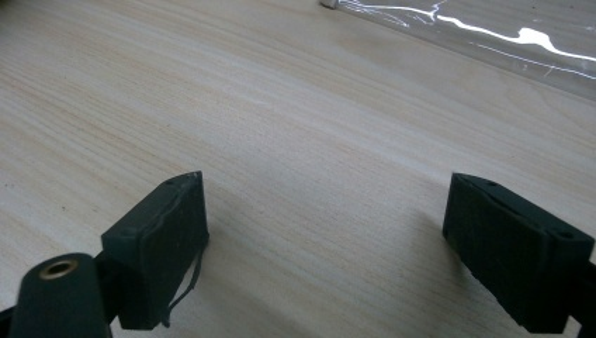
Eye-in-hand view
straight-line distance the surface at column 331, row 128 to the surface at column 156, row 297	8.5 cm
the surface at column 377, row 78 depth (from camera)	13.5 cm
the surface at column 331, row 128 depth from viewpoint	12.2 cm
